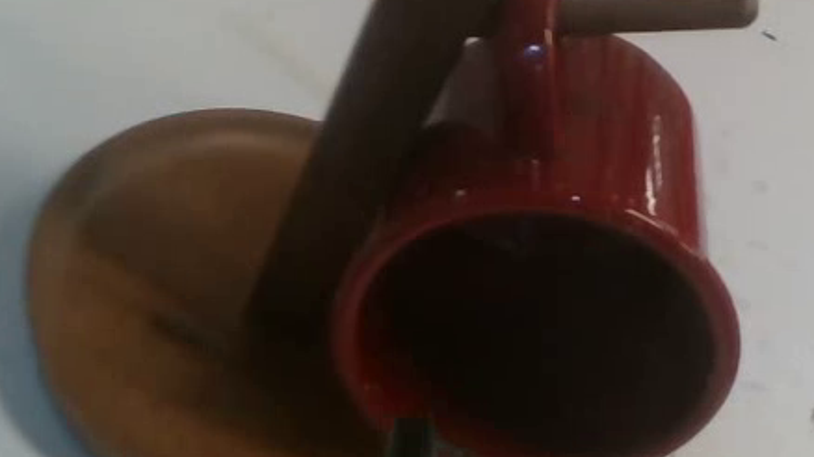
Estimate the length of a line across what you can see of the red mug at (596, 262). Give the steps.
Physical size ≈ 8.9 cm
Edge pixels: (409, 163), (739, 338)
Apparent size = √((739 − 409)² + (338 − 163)²) = 374 px
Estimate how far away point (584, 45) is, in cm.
29.7
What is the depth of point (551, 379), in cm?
32.2
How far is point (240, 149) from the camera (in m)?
0.36
